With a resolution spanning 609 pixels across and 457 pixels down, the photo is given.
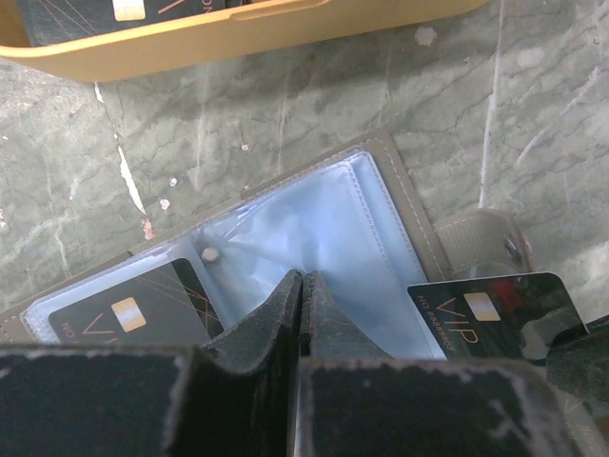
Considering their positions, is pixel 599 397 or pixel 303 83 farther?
pixel 303 83

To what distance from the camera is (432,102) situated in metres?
0.149

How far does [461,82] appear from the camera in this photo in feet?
0.484

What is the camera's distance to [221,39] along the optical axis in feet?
0.388

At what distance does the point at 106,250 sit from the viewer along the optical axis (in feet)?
0.508

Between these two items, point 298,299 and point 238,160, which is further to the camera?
point 238,160

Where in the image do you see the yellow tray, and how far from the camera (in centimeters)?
(206,49), 12.4 centimeters

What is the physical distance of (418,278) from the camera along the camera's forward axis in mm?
155

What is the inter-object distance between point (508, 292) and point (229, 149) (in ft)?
0.343

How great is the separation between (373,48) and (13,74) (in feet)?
0.413

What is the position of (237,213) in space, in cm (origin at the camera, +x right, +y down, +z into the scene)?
(-2.4, -0.5, 15.1)

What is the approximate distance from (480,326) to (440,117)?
75 mm

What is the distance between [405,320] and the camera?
0.506 feet

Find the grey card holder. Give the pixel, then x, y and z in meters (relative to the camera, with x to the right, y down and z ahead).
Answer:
(415, 204), at (0.042, -0.009, 0.154)

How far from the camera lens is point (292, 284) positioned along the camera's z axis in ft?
0.417

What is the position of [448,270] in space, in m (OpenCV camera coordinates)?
(0.056, 0.017, 0.158)

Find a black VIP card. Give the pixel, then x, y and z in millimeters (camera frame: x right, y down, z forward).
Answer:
[500,308], at (60, 25, 123)

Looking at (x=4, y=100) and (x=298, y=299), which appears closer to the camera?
(x=298, y=299)

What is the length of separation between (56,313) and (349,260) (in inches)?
4.06

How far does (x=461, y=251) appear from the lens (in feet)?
0.515
